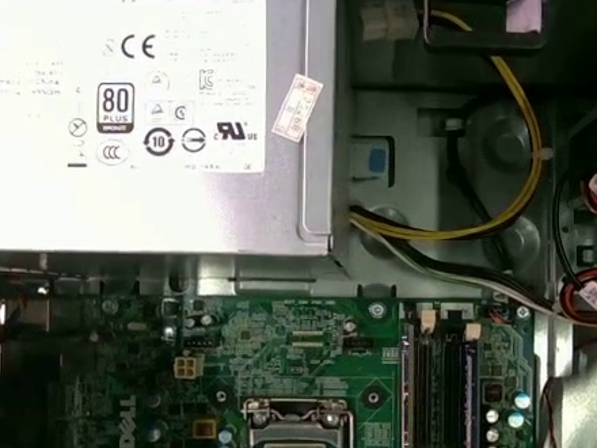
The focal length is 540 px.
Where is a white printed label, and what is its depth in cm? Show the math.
Location: (291, 124)
Opposite edges: (285, 137), (309, 78)
Apparent size = √((309 - 285)² + (137 - 78)²) = 64 px
Real size ≈ 1.5 cm
Distance = focal length · real size / apparent size = 540 · 1.5 / 64 = 12.7 cm
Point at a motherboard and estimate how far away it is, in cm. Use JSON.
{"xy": [231, 426], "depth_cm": 26.4}
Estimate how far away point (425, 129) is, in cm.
28.1
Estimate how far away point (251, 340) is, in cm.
26.7
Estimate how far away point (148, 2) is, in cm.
12.6
